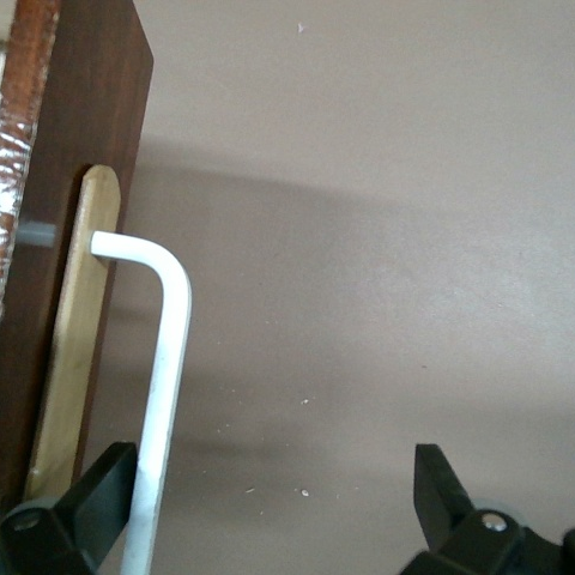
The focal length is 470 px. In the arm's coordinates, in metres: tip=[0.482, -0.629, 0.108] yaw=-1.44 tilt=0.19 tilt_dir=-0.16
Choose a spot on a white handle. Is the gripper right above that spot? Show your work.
White handle: pixel (164, 395)
Where the gripper would land: (280, 413)
Offset right in the image: about -0.032 m
Offset up in the image: about 0.030 m
Image right, in the arm's axes = (cos(yaw), sin(yaw)) = (cos(-1.44), sin(-1.44)) = (0.130, -0.991)
Image up, in the arm's axes = (-sin(yaw), cos(yaw)) = (0.991, 0.130)
Move = offset right * image right + offset up * image up = -0.032 * (0.130, -0.991) + 0.030 * (0.991, 0.130) = (0.026, 0.036) m
Goal = tip + move = (0.482, -0.629) + (0.026, 0.036) = (0.508, -0.593) m
Length of the move = sqrt(0.026^2 + 0.036^2) = 0.044 m
Lined up (within 0.02 m)? 0.044 >= 0.02, so no
